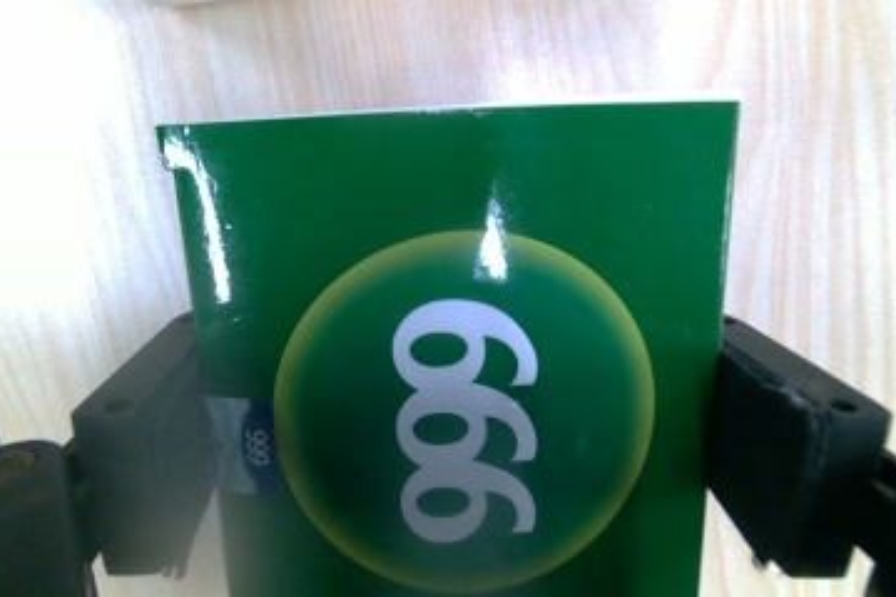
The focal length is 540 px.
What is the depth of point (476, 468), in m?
0.078
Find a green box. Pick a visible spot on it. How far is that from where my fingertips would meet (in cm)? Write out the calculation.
Where the fingertips would meet: pixel (445, 329), depth ≈ 11.2 cm
Green box: pixel (456, 262), depth ≈ 7.3 cm
Ahead = object depth − fingertip depth = 7.3 − 11.2 = -3.9 cm
Right of the fingertips ≈ -0.2 cm
Down from the fingertips ≈ -1.1 cm
Total distance = √(ahead² + right² + down²) = √((-3.9)² + (-0.2)² + (-1.1)²) = 4.1 cm
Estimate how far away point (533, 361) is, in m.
0.075
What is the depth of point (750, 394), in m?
0.072
